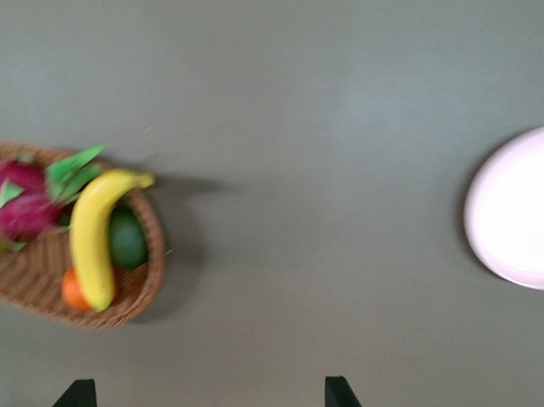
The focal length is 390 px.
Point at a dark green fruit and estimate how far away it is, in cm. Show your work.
Pixel: (128, 243)
Edges: (124, 205), (130, 269)
Size in pixels = √((130 - 124)² + (269 - 205)²) = 64 px
Real size ≈ 8.6 cm
Distance = focal length · real size / size in pixels = 390 · 8.6 / 64 = 52.4 cm
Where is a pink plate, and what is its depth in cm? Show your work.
Pixel: (510, 210)
Edges: (510, 142), (510, 280)
Size in pixels = 280 - 142 = 138 px
Real size ≈ 17.0 cm
Distance = focal length · real size / size in pixels = 390 · 17.0 / 138 = 48.0 cm
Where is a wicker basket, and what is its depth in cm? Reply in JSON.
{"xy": [25, 278], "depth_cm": 60.9}
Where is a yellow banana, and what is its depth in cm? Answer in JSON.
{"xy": [95, 205], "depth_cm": 46.8}
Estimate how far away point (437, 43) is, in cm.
45.1
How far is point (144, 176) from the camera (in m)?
0.453
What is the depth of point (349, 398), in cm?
12.8
